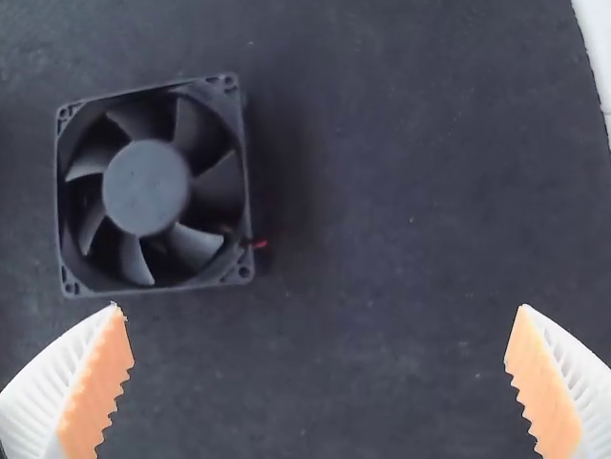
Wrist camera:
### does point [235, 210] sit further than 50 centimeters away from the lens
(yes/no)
No.

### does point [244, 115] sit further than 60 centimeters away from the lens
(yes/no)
No.

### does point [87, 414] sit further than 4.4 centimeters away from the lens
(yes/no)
Yes.

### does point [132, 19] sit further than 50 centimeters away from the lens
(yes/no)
No.

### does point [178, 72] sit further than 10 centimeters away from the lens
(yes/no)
Yes.

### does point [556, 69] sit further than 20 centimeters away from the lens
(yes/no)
Yes.

